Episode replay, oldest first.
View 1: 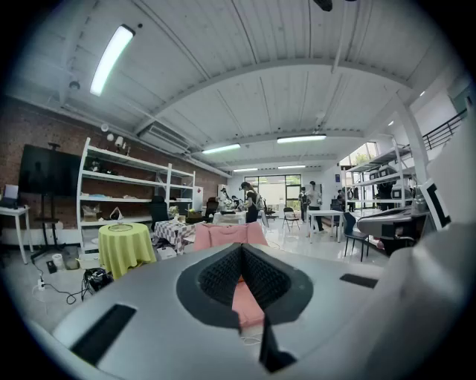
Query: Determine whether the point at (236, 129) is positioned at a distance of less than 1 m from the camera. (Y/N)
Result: N
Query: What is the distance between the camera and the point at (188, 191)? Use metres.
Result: about 3.6 m
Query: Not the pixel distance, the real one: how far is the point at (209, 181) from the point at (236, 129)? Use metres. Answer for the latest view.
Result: about 3.2 m
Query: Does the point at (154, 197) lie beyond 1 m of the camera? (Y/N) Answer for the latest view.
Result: Y
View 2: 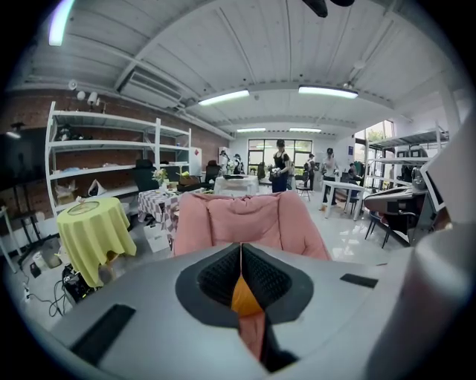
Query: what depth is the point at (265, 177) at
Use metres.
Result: about 5.7 m
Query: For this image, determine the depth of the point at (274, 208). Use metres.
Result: about 0.6 m
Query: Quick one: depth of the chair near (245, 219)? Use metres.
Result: about 0.5 m
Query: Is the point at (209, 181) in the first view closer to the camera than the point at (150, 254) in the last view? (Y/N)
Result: N
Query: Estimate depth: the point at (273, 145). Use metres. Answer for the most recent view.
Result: about 4.7 m
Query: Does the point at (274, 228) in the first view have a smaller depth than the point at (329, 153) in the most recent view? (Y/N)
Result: N
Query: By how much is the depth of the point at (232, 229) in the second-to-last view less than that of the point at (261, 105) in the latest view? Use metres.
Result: 1.9 m
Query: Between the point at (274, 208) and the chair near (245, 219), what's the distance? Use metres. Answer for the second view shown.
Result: about 0.2 m
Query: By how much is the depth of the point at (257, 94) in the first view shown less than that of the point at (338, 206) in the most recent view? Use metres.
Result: 1.0 m
